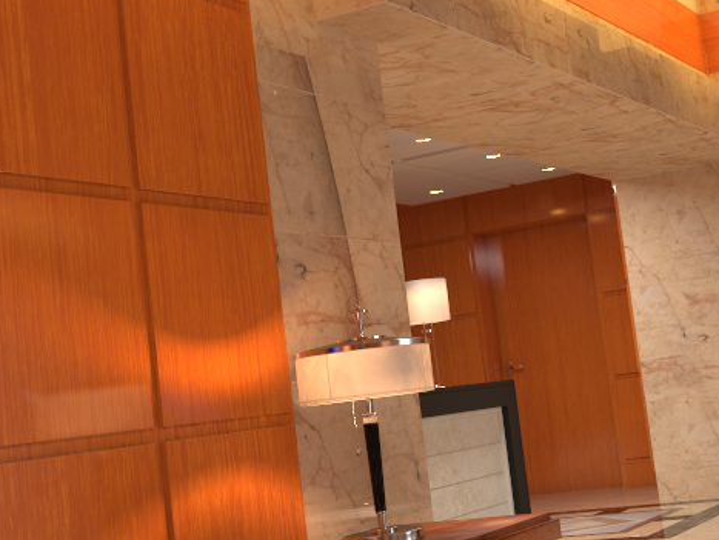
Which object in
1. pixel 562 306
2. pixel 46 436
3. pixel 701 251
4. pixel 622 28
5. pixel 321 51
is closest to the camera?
pixel 46 436

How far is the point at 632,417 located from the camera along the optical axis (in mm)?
12846

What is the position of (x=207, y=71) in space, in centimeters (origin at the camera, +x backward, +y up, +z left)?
(-508, 73, 56)

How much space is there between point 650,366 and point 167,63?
7403 millimetres

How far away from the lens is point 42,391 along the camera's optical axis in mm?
4136

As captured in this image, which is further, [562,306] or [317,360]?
[562,306]

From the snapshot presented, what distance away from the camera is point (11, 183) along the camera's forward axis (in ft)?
13.7

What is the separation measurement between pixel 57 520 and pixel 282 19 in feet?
7.92

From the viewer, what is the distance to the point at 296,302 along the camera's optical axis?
543cm

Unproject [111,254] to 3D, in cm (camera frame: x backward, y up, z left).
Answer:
(-449, 5, 79)

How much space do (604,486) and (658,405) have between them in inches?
87.9

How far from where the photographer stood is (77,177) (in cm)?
440

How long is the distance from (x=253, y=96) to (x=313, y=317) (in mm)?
916

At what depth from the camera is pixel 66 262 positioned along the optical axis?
431 centimetres

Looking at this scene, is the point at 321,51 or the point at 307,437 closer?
the point at 307,437

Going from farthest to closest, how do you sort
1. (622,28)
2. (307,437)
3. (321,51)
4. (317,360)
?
(622,28) → (321,51) → (307,437) → (317,360)

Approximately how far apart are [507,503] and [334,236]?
16.8 ft

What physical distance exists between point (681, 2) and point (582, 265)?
11.2 ft

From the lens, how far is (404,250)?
14210 millimetres

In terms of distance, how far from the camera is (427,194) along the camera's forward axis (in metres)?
12.5

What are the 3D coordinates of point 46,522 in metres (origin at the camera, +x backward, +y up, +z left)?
(-4.08, -0.73, 0.90)

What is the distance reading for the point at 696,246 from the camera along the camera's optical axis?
442 inches
